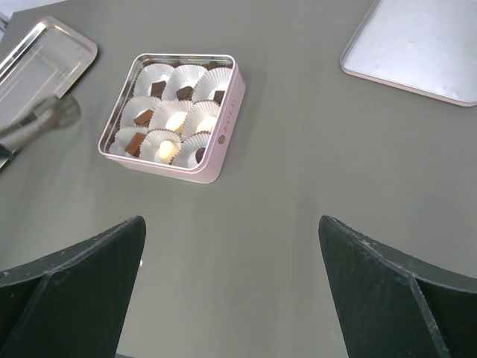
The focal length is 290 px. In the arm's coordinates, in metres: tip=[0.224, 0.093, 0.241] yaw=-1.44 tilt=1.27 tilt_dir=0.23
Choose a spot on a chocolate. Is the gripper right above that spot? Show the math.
Chocolate: at (143, 119)
Where the gripper would land: (289, 266)
Offset right in the image ≈ -0.209 m
Offset up in the image ≈ 0.224 m
Image right, in the arm's axes = (cos(yaw), sin(yaw)) = (cos(-1.44), sin(-1.44)) = (0.130, -0.991)
Image up, in the arm's axes = (-sin(yaw), cos(yaw)) = (0.991, 0.130)
Move = offset right × image right + offset up × image up = -0.209 × (0.130, -0.991) + 0.224 × (0.991, 0.130) = (0.195, 0.236) m
Goal = tip + move = (0.224, 0.093) + (0.195, 0.236) = (0.419, 0.329) m
Length of the move = √(0.195² + 0.236²) = 0.306 m
Lined up (within 0.02 m)? 0.306 ≥ 0.02, so no
